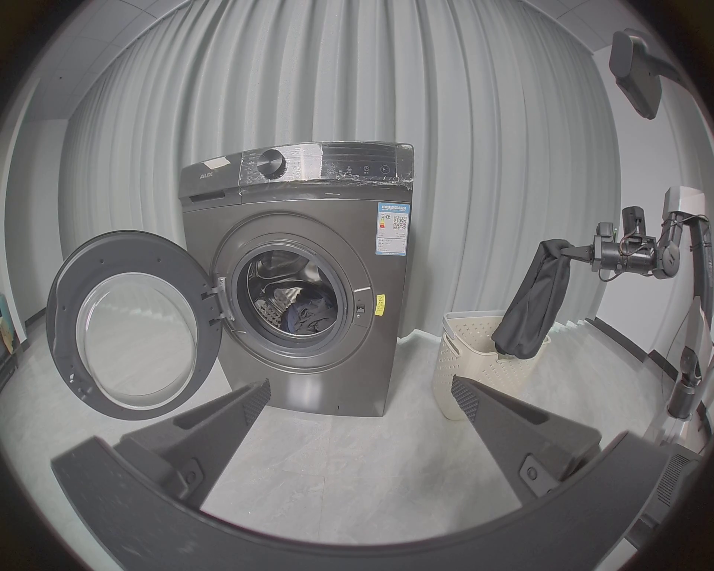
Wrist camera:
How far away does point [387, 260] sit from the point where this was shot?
about 41.7 cm
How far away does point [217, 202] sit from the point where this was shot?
about 38.2 cm
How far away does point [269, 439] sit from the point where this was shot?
about 51.8 cm
